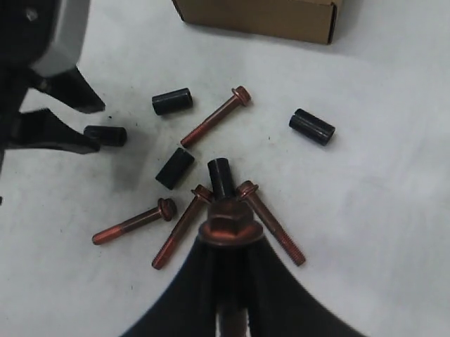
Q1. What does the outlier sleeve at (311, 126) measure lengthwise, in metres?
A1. It's about 0.036 m long.

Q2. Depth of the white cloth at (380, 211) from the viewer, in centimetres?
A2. Looks like 25.7 cm.

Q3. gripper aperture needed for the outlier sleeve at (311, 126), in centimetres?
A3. Probably around 1.8 cm.

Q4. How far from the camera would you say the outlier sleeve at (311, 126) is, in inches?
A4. Estimated at 11.0 in.

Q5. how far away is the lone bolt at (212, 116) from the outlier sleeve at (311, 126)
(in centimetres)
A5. About 8.6 cm, straight-line.

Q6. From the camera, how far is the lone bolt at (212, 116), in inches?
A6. About 12.0 in.

